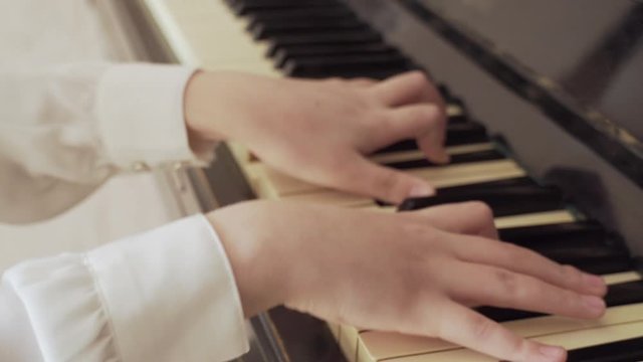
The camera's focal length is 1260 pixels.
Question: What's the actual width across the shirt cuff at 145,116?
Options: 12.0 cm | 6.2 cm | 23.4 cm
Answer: 6.2 cm

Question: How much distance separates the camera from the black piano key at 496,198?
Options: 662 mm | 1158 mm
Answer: 662 mm

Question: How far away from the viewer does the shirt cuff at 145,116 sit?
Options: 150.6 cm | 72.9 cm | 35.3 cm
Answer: 72.9 cm

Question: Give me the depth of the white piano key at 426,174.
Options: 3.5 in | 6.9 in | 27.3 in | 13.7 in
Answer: 27.3 in

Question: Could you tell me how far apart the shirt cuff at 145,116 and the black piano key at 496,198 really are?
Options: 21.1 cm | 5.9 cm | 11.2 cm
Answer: 21.1 cm

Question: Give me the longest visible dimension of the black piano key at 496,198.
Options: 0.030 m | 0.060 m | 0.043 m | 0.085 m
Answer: 0.085 m

